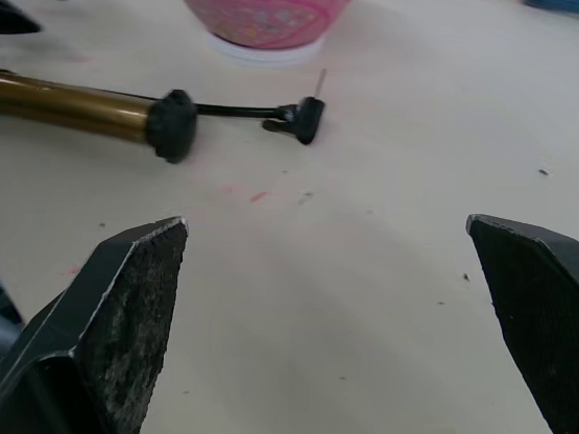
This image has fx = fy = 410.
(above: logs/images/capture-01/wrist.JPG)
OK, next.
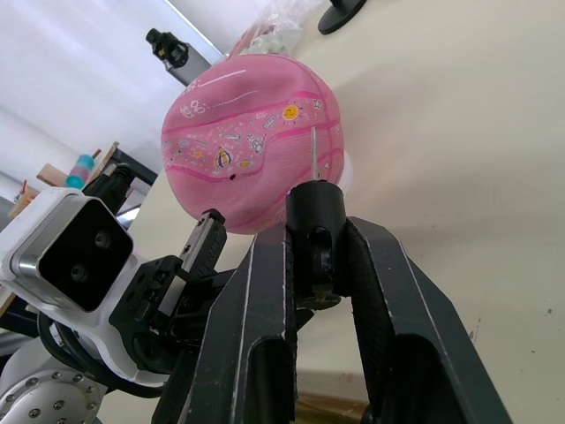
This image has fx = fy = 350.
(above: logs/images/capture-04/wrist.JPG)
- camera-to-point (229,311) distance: 64 millimetres
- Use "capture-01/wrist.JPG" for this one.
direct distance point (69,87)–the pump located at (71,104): 18 millimetres
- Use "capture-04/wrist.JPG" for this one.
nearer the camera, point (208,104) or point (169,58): point (208,104)
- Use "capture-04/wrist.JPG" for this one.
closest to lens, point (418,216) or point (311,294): point (311,294)
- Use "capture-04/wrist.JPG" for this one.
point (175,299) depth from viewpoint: 162 millimetres
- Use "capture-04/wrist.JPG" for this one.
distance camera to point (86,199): 150 millimetres
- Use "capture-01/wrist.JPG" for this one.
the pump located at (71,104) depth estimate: 254 millimetres
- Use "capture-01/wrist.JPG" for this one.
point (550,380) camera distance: 72 millimetres
